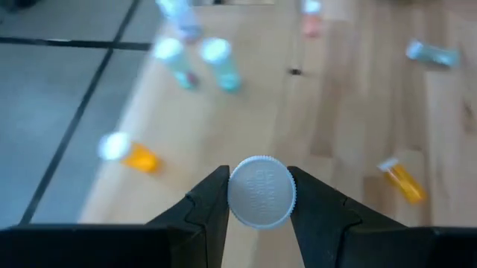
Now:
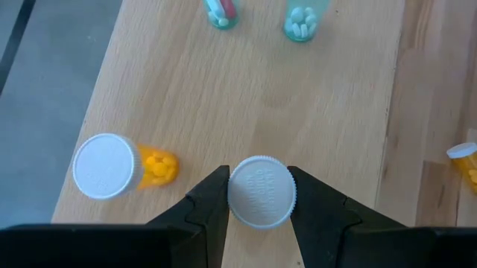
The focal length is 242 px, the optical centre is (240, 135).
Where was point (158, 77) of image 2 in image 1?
[153, 116]
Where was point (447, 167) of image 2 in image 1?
[382, 179]
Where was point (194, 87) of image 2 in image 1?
[171, 120]
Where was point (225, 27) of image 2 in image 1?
[188, 88]
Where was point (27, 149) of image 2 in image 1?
[72, 204]
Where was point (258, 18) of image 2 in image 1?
[207, 82]
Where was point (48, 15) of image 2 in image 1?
[103, 96]
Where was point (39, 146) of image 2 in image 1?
[83, 202]
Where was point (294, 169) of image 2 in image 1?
on the gripper
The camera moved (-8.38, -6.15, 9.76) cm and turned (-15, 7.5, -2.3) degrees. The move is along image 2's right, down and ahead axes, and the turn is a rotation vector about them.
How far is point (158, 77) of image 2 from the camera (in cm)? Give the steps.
Match in image 1: (153, 116)
Lens distortion: small
Corrected for the turn = (153, 116) rotated by (15, -7.5, 2.3) degrees = (111, 41)
Disparity in x = 111 - 158 = -47 px
Pixels from centre = 111 - 240 = -129 px
Depth = (focal length * move right - pixels from centre * move ahead) / disparity = (242 * (-8.38) - (-129) * 9.76) / (-47) = (-2027.96 - (-1259.04)) / (-47) = -768.92 / (-47) = 16.4 cm
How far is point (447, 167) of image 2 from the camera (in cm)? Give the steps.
Match in image 1: (382, 179)
Lens distortion: small
Corrected for the turn = (382, 179) rotated by (15, -7.5, 2.3) degrees = (340, 119)
Disparity in x = 340 - 447 = -107 px
Pixels from centre = 340 - 240 = 100 px
Depth = (focal length * move right - pixels from centre * move ahead) / disparity = (242 * (-8.38) - 100 * 9.76) / (-107) = (-2027.96 - 976) / (-107) = -3003.96 / (-107) = 28.1 cm
